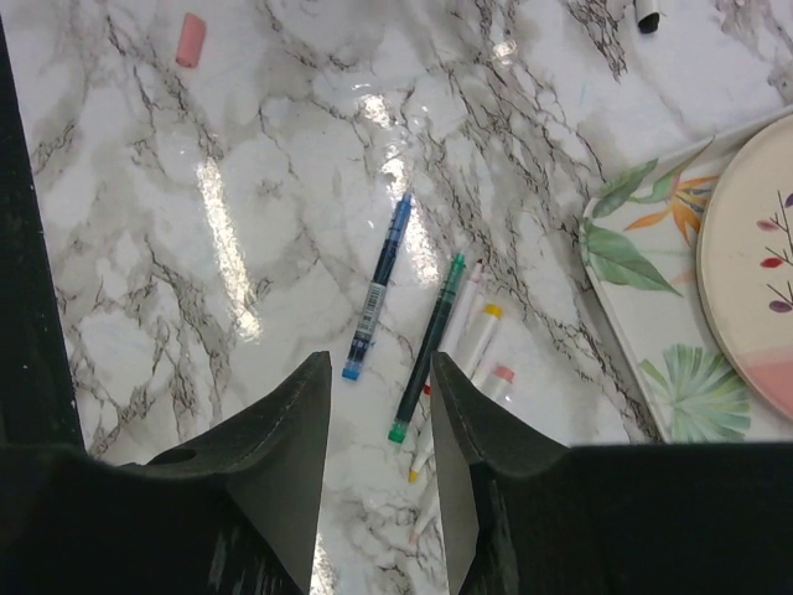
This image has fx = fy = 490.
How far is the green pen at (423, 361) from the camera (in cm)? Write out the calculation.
Actual size ≈ 11.6 cm
Opposite edges: (395, 442), (462, 254)
Apparent size = √((462 - 395)² + (442 - 254)²) = 200 px
Depth = focal length × actual size / apparent size = 490 × 11.6 / 200 = 28.4 cm
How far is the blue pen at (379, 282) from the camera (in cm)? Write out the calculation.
Actual size ≈ 11.6 cm
Opposite edges: (349, 379), (408, 193)
Apparent size = √((408 - 349)² + (379 - 193)²) = 195 px
Depth = focal length × actual size / apparent size = 490 × 11.6 / 195 = 29.1 cm
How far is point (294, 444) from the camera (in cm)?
9.6
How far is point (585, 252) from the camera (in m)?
0.282
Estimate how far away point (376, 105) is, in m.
0.309
